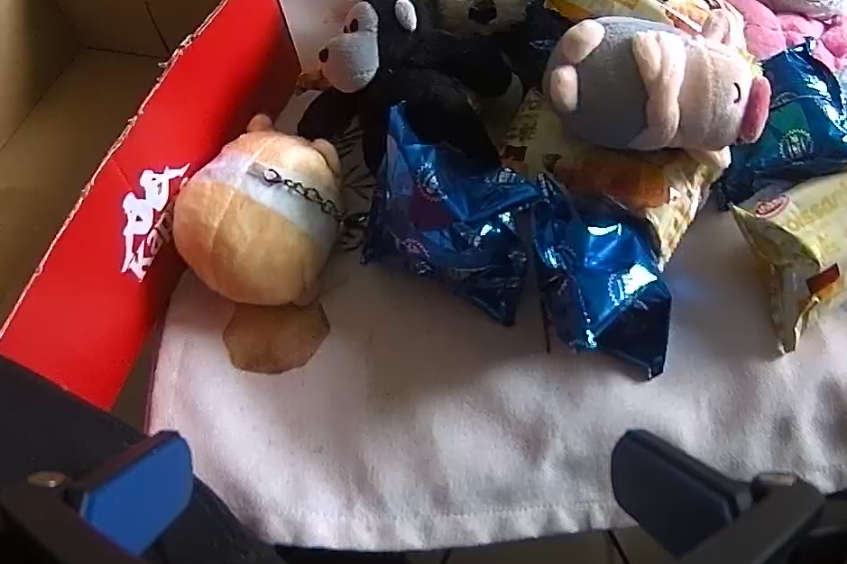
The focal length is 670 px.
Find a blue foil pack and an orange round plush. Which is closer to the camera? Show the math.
Blue foil pack: pixel (603, 290), depth ≈ 27.2 cm
Orange round plush: pixel (252, 237), depth ≈ 32.1 cm
Depths: 27.2 < 32.1
Answer: blue foil pack
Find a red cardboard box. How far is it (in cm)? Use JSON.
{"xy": [1, 196], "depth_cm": 42.7}
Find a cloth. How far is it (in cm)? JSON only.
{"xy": [432, 424], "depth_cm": 31.9}
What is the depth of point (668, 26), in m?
0.280
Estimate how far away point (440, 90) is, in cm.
32.1
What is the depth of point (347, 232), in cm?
37.5
